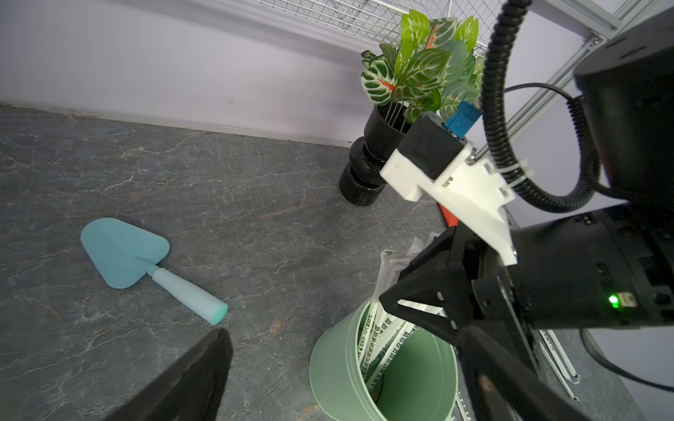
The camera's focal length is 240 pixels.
Prompt: Splitting the image down the middle, would the left piece hold more or less of the teal trowel at (125, 250) than the right piece?
Response: more

Prompt: Going left to right through the image, is the teal trowel at (125, 250) the first of the mint-green cup at (417, 395) and the teal trowel at (125, 250) you would count?
Response: yes

